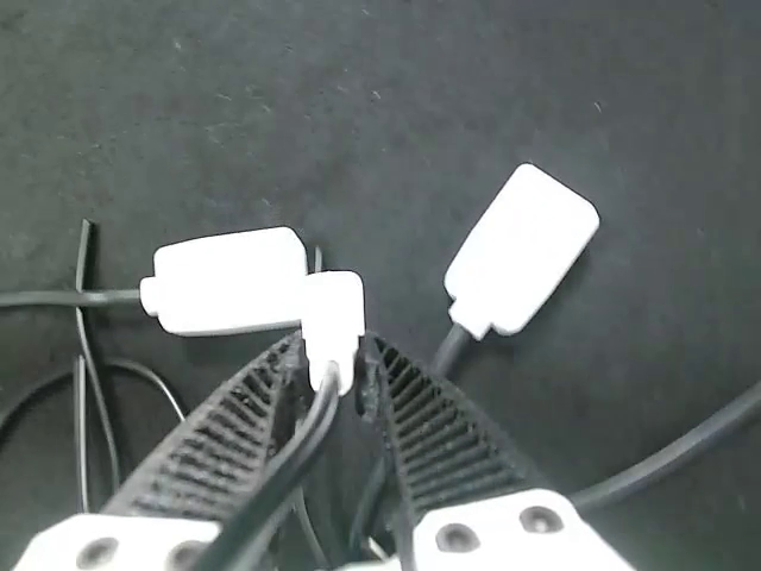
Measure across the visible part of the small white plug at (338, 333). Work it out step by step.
Actual size ~ 1.5 cm
Endpoints: (302, 333), (364, 333)
Size in pixels = 364 - 302 = 62 px
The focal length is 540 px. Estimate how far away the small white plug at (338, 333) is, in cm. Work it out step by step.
Depth = focal length * actual size / size in pixels = 540 * 1.5 / 62 = 13.1 cm
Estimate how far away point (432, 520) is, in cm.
7.8
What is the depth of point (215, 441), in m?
0.09
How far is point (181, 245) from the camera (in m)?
0.19
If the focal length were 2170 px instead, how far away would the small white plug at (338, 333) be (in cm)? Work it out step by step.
Depth = focal length * actual size / size in pixels = 2170 * 1.5 / 62 = 52.5 cm
